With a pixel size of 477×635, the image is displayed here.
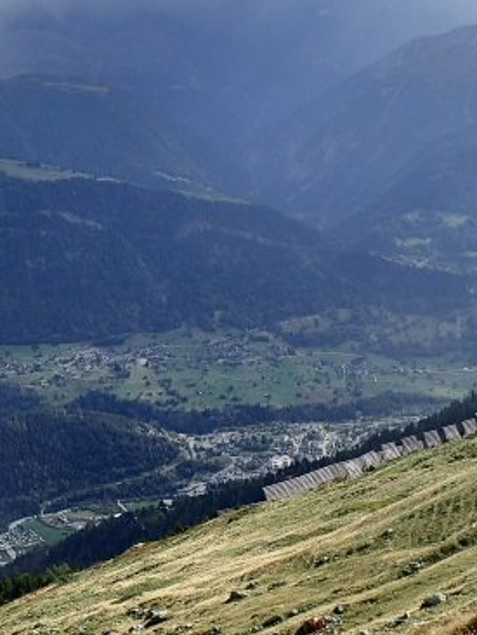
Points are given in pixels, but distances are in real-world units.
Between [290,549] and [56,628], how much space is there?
22.6 meters

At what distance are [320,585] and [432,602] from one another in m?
18.2

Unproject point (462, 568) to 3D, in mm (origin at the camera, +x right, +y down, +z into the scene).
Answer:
(13812, 15535, 50020)

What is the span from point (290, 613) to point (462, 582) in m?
13.4

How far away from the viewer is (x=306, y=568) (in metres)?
68.2

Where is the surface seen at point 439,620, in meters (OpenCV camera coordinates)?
(9.23, 13.88, 37.30)

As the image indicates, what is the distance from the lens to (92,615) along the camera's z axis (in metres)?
78.0

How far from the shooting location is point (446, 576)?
48.9 meters

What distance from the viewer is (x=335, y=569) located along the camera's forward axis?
63.0 m

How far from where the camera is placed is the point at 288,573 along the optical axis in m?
68.3

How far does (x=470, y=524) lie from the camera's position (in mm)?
60417

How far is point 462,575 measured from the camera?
154 feet

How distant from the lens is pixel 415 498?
76038 millimetres

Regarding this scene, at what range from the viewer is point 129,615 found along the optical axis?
72.9m

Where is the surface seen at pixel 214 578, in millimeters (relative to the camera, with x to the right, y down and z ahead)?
(-2110, 25314, 79851)
